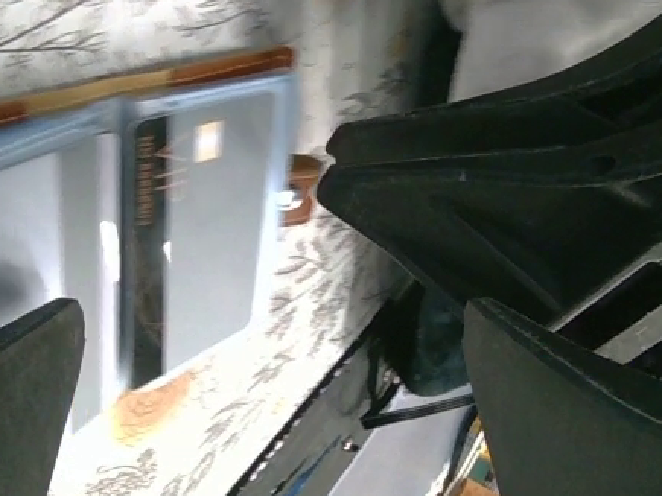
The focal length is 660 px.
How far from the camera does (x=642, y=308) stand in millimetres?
183

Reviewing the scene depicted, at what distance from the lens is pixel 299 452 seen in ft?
1.245

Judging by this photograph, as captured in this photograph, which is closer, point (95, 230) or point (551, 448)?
point (551, 448)

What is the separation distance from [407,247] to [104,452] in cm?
12.1

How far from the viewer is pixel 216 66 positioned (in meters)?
0.189

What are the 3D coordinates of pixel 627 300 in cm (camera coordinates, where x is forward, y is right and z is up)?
(18.7, 8.2, -1.4)

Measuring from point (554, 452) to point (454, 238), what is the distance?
0.328 ft

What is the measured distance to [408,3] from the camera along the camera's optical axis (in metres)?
0.283

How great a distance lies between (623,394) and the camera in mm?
91

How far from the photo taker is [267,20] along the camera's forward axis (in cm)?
20.2

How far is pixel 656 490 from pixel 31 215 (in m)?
0.124

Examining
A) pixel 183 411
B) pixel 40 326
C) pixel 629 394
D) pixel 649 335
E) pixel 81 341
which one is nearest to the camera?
pixel 629 394

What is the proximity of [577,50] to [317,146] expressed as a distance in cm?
10.1

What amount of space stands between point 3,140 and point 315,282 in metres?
0.196

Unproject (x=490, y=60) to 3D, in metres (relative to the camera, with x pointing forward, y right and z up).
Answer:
(0.243, 0.058, 0.069)

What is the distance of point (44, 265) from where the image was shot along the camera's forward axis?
0.481 ft

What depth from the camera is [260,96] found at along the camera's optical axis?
19.2 centimetres

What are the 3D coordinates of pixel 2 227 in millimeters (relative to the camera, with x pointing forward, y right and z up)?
(133, -69, 4)

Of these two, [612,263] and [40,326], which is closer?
[40,326]

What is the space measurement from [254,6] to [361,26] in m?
0.071

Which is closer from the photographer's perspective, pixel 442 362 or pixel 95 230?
pixel 95 230

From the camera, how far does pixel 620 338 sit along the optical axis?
18.7 cm

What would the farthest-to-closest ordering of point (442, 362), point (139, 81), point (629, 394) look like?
point (442, 362) → point (139, 81) → point (629, 394)
